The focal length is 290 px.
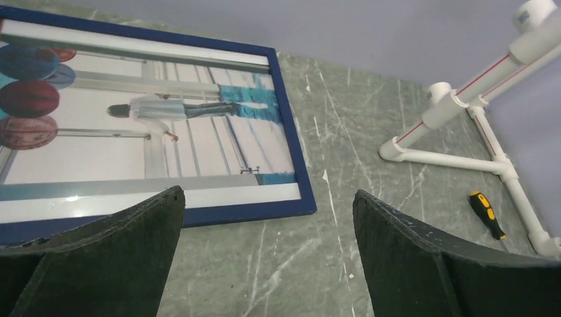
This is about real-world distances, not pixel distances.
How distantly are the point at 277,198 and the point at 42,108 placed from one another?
1.100 ft

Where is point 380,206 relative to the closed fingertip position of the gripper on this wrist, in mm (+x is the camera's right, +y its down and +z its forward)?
(47, 1, -34)

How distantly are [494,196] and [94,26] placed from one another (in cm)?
86.4

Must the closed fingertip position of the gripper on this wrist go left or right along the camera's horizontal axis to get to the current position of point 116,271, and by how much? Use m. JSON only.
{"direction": "left", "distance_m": 0.044}

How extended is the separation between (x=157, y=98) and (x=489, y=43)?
2.396ft

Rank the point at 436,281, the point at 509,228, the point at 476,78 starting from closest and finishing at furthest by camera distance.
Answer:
the point at 436,281, the point at 476,78, the point at 509,228

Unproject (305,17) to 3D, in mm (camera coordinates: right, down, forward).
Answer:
(50, -274, 544)

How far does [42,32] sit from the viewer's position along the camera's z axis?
41.3 centimetres

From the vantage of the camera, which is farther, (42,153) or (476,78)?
(476,78)

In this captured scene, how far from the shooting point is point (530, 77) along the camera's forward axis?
2.556 ft

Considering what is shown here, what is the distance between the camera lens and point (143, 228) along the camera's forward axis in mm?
104

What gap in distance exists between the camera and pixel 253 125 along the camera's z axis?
0.475 metres

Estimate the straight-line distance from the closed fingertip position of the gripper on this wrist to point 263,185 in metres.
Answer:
0.282

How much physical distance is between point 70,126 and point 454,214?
2.219 ft

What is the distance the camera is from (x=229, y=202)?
1.312 ft

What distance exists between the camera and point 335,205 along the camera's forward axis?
1.553 ft

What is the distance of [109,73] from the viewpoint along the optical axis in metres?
0.428

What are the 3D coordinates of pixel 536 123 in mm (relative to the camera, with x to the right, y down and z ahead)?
(688, -98, 756)

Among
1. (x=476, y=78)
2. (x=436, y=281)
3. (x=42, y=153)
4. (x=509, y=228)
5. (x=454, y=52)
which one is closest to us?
(x=436, y=281)

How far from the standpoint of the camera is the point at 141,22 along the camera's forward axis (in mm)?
502

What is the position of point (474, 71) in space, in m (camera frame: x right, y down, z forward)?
(0.506, -0.231, 0.736)

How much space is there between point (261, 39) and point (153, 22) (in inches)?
7.93

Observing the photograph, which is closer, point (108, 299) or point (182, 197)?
point (108, 299)

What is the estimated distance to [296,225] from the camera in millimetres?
430

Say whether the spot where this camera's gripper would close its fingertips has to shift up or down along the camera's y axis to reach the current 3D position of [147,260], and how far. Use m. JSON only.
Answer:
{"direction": "down", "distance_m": 0.021}

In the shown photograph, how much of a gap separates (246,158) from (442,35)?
524mm

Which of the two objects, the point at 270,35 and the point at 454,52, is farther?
the point at 454,52
